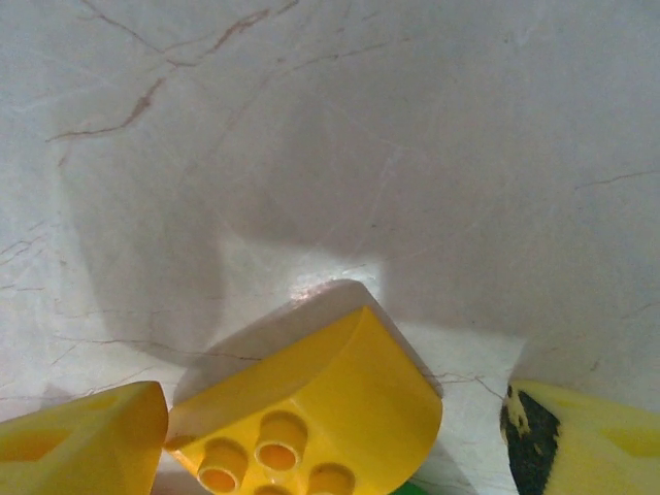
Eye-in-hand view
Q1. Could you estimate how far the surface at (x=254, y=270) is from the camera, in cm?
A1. 8.7cm.

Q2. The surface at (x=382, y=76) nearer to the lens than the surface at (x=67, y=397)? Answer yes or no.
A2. Yes.

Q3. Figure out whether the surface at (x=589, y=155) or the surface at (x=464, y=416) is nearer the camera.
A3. The surface at (x=589, y=155).

